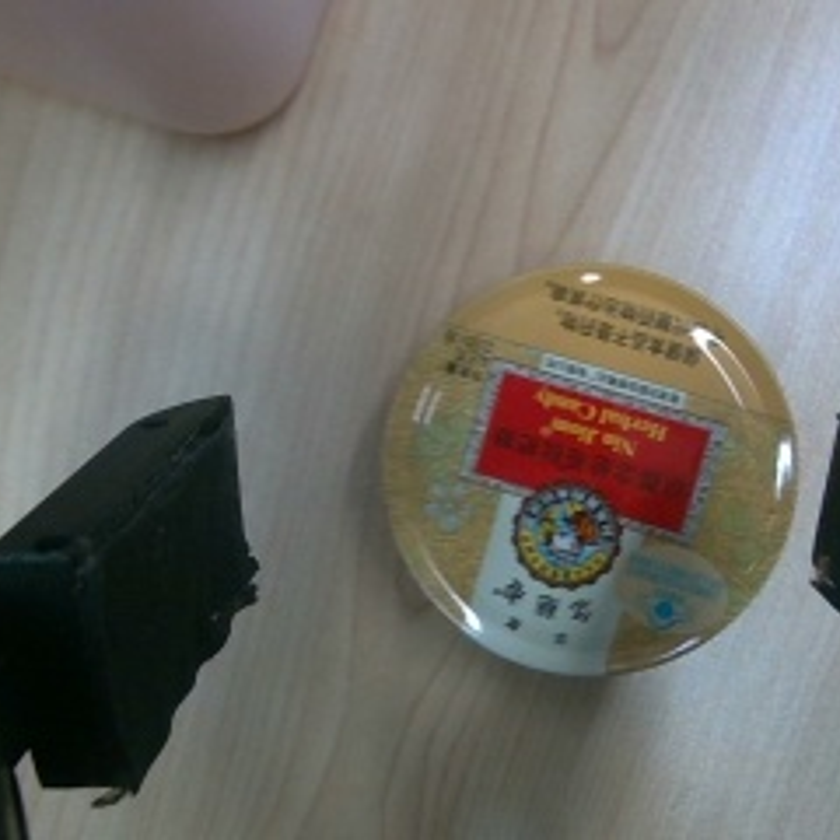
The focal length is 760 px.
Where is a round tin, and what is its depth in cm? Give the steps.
Position in the image: (593, 477)
Endpoints: (386, 470), (792, 470)
Size in the image = 792 - 386 = 406 px
Real size ≈ 6.8 cm
Distance from the camera = focal length · real size / size in the image = 760 · 6.8 / 406 = 12.7 cm
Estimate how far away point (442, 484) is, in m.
0.129
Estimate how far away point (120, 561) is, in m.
0.069
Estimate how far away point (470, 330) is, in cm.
12.9
